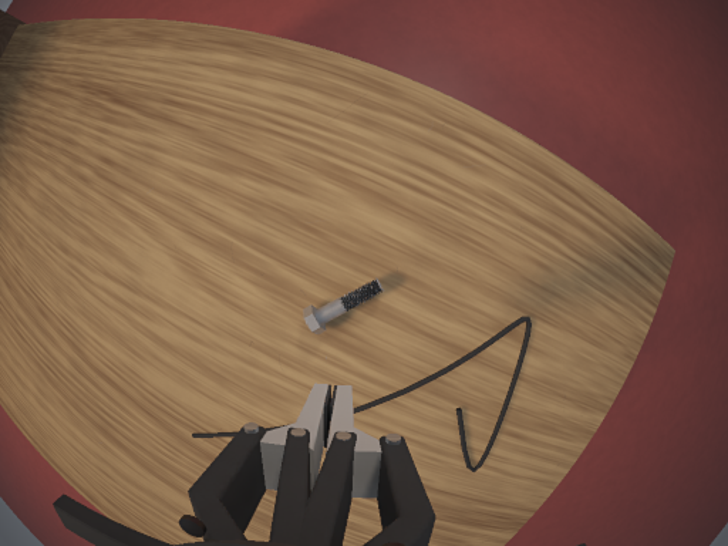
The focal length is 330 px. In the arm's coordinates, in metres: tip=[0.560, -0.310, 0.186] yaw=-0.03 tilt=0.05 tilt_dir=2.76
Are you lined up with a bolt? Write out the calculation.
Bolt: pixel (339, 306)
Where the gripper would land: (352, 339)
Error right in the image ≈ -0.009 m
Error up in the image ≈ 0.028 m
Image right, in the arm's axes = (cos(yaw), sin(yaw)) = (cos(-0.03), sin(-0.03)) = (1.000, -0.030)
Image up, in the arm's axes = (-sin(yaw), cos(yaw)) = (0.030, 1.000)
Move = error right × image right + error up × image up = -0.009 × (1.000, -0.030) + 0.028 × (0.030, 1.000) = (-0.008, 0.028) m
Target = tip + move = (0.560, -0.310) + (-0.008, 0.028) = (0.552, -0.282) m
Length of the move = √((-0.008)² + 0.028²) = 0.029 m
Lined up (within 0.02 m)? 0.029 ≥ 0.02, so no
